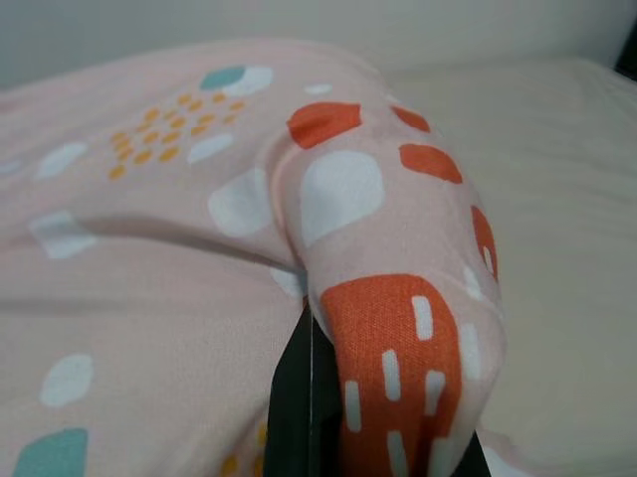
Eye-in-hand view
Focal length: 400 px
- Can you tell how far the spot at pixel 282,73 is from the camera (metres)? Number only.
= 0.159
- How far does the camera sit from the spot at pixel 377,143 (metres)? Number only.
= 0.101
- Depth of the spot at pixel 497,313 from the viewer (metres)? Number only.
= 0.073
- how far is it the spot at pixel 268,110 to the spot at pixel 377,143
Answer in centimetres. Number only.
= 5.2
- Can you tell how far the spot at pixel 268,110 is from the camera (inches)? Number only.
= 5.4
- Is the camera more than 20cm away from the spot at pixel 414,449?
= no
